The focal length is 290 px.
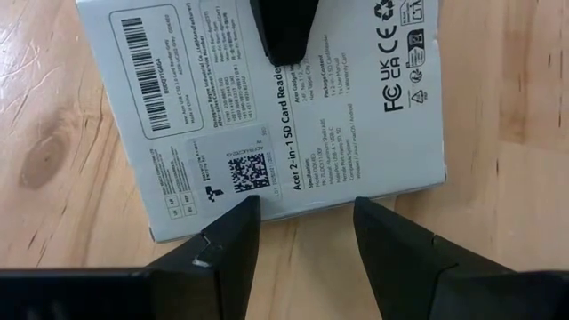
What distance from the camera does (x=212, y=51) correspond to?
0.292ft

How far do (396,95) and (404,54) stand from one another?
1.4cm

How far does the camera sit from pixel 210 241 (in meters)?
0.071

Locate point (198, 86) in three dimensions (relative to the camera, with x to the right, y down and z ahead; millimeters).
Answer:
(-28, -24, 91)

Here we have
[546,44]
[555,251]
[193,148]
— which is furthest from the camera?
[546,44]

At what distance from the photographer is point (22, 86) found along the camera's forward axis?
0.426 ft

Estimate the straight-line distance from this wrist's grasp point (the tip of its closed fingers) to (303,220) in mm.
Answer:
12

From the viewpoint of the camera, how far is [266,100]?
95mm

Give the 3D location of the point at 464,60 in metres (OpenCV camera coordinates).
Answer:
(0.086, -0.050, 0.138)

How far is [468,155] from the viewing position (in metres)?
0.128

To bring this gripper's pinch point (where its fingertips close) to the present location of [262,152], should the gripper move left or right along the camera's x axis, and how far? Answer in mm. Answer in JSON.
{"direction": "left", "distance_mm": 18}

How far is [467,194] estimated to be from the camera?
12.4 centimetres

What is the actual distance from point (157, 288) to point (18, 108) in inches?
5.58

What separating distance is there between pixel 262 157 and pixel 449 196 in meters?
0.084

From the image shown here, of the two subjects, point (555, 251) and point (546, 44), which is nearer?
point (555, 251)

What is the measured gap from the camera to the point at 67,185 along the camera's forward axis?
12.1 cm

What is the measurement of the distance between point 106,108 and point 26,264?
0.232 ft

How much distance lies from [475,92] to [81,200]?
183 millimetres

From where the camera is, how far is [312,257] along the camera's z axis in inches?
4.63

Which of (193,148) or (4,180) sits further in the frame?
(4,180)

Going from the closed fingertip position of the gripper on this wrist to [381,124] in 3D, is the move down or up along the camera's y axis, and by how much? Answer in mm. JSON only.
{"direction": "up", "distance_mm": 33}

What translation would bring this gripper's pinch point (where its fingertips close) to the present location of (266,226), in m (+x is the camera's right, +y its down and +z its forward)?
(-0.019, 0.007, 0.010)

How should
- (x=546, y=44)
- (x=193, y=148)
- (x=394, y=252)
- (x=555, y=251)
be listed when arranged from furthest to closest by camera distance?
(x=546, y=44), (x=555, y=251), (x=193, y=148), (x=394, y=252)

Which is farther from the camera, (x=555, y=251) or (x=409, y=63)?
(x=555, y=251)

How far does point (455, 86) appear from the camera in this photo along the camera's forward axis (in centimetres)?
13.5

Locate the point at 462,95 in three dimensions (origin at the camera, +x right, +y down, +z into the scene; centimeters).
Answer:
(8.3, -3.1, 13.4)

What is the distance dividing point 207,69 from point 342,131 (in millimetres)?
49
